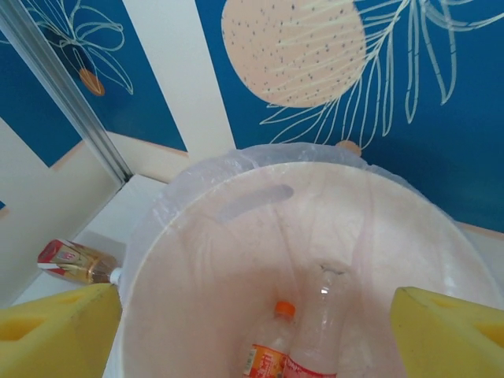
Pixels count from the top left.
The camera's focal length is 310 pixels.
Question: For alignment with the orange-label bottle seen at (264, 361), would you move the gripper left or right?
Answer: right

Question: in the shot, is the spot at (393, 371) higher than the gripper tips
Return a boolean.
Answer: false

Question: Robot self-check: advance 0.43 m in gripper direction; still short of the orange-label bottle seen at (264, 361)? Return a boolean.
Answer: false

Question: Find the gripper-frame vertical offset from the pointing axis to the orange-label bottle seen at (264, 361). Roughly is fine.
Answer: down: 0.32 m

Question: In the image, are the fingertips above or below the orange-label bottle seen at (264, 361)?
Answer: above

